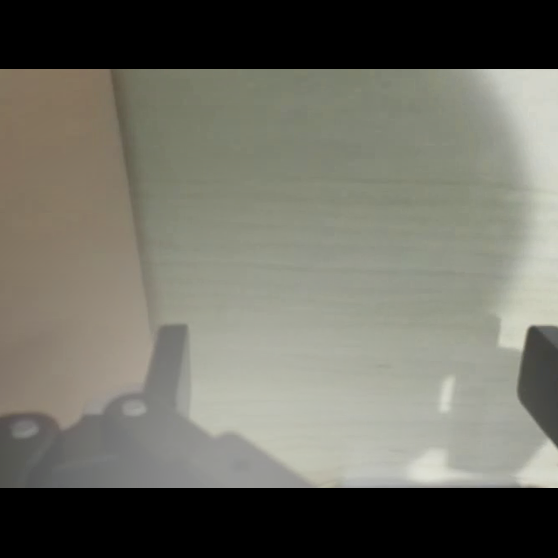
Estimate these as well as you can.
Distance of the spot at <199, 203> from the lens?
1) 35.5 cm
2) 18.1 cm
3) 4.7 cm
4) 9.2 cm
2)
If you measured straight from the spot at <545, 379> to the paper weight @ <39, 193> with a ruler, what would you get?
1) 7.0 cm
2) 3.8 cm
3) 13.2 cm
3)
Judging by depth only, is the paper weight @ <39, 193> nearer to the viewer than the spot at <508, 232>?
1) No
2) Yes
2)
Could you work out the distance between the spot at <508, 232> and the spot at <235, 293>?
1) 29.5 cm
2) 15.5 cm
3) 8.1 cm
3)
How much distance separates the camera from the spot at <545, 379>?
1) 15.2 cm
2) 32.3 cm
1)
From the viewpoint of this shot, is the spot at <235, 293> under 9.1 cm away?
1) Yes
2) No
2)
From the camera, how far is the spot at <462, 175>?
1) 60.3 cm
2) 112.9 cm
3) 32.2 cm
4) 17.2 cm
4)
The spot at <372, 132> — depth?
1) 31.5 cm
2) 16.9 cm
2)
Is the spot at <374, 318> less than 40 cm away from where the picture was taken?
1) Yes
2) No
1)
